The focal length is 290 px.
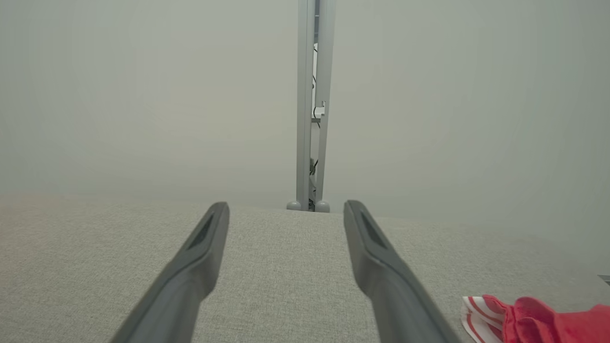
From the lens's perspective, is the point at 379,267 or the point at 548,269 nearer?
the point at 379,267

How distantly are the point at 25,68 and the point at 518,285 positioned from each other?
1.048 meters

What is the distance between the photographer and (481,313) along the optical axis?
0.771ft

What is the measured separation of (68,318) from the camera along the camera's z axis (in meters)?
0.221

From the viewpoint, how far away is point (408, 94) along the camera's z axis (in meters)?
0.644

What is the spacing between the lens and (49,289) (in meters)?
0.248

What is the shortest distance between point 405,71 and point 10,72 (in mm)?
954

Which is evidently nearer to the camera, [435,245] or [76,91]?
[435,245]

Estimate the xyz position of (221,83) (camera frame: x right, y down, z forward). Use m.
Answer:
(-0.192, -0.203, 0.649)

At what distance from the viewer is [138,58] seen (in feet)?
2.081

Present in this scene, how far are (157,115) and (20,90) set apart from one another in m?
0.371

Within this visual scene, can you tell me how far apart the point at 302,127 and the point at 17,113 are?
29.70 inches

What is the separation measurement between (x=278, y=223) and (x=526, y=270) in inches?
11.90

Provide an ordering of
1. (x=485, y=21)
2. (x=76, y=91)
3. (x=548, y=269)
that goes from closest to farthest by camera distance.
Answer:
(x=548, y=269) → (x=485, y=21) → (x=76, y=91)

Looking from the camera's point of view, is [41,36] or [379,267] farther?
[41,36]

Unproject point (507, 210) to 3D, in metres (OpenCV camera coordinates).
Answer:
(0.487, 0.094, 0.712)

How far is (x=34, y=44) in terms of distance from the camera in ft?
2.048

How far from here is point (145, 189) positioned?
74.6 cm

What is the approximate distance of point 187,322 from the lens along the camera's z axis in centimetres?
6.5

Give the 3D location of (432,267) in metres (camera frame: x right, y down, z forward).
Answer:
(0.141, 0.107, 0.320)

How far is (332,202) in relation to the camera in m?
0.751

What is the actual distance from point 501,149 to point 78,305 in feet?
2.605

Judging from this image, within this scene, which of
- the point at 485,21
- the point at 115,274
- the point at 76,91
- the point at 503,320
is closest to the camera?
the point at 503,320
